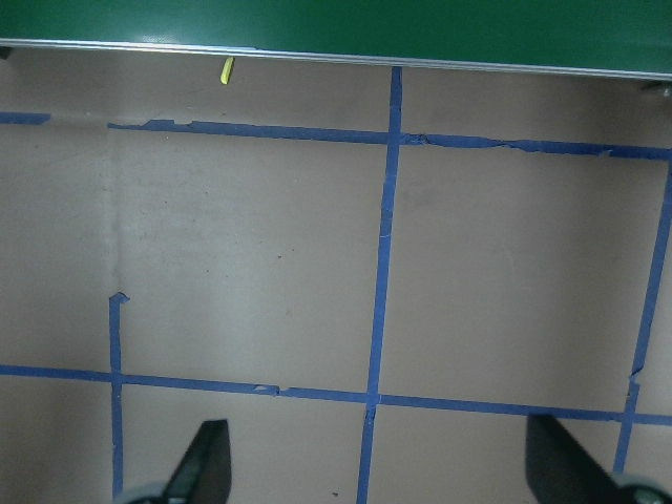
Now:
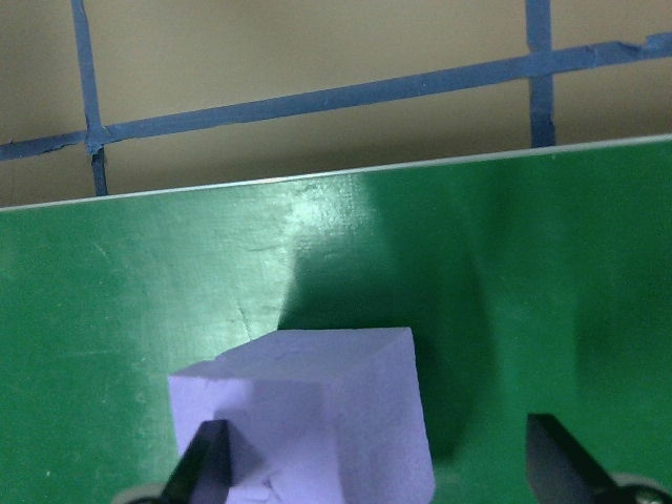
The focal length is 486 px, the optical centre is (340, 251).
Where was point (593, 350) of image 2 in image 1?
out of view
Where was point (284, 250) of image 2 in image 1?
out of view
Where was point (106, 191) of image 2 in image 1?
out of view
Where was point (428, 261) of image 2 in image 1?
out of view
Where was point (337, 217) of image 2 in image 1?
out of view
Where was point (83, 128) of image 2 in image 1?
out of view
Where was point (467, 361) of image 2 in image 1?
out of view
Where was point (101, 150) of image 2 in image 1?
out of view
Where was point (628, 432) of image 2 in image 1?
out of view
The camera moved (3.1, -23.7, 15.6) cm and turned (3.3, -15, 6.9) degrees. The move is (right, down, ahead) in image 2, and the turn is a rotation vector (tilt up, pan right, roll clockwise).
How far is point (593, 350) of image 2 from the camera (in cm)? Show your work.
In image 1: out of view, so can't triangulate
Depth ≈ 16.1 cm
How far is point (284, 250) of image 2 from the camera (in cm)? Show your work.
In image 1: out of view, so can't triangulate
Depth ≈ 18.7 cm
